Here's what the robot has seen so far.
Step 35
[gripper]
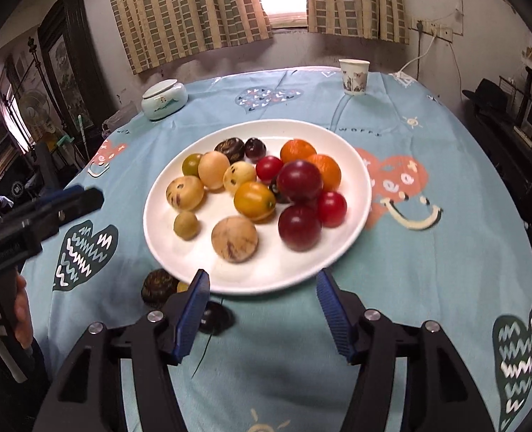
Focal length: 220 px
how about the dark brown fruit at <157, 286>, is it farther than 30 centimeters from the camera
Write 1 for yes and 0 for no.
0
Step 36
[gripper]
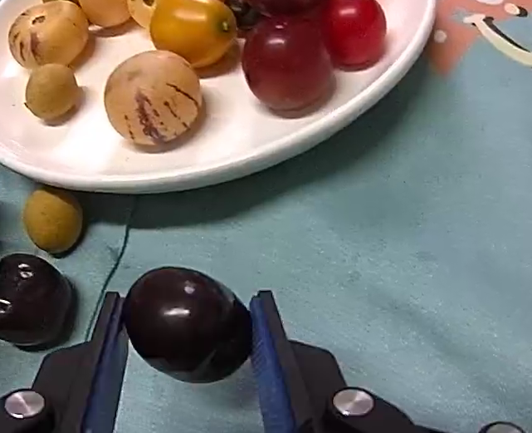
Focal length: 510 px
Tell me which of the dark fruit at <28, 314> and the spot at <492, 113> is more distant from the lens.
the spot at <492, 113>
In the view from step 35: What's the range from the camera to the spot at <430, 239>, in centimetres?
17.7 centimeters
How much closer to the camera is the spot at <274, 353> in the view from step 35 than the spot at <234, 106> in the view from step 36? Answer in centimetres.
7.7 centimeters
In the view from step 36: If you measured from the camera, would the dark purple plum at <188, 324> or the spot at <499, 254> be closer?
the dark purple plum at <188, 324>
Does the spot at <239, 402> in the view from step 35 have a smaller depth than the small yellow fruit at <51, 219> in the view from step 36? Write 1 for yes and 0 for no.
1
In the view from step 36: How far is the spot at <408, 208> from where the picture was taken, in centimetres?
18.8 centimeters
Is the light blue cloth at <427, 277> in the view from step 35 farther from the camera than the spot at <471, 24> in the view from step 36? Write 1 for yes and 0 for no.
0
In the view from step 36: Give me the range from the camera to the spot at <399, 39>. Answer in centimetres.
21.5 centimeters
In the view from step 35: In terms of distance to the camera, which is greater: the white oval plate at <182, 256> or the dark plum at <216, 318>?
the white oval plate
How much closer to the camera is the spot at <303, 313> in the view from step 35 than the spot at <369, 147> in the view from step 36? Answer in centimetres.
4.2 centimeters
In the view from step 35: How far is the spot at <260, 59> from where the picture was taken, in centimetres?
93.7 centimeters
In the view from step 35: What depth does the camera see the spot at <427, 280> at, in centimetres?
15.5 centimeters
